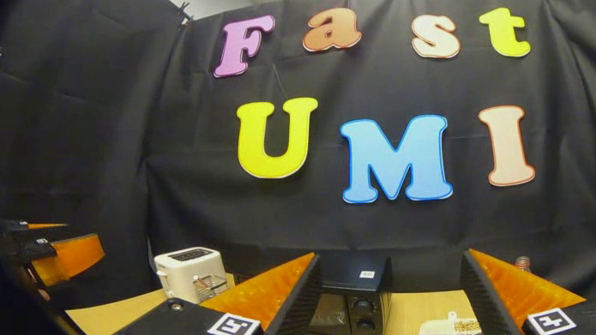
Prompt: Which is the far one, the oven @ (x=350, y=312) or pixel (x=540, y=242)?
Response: pixel (x=540, y=242)

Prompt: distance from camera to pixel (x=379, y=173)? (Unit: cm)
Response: approximately 82.5 cm

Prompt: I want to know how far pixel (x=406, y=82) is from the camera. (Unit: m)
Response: approximately 0.862 m

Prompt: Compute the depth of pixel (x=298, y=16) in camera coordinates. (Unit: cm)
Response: approximately 108.6 cm

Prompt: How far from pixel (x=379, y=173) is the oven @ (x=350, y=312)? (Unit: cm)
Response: approximately 49.7 cm

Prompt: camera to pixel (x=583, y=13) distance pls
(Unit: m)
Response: approximately 0.501 m

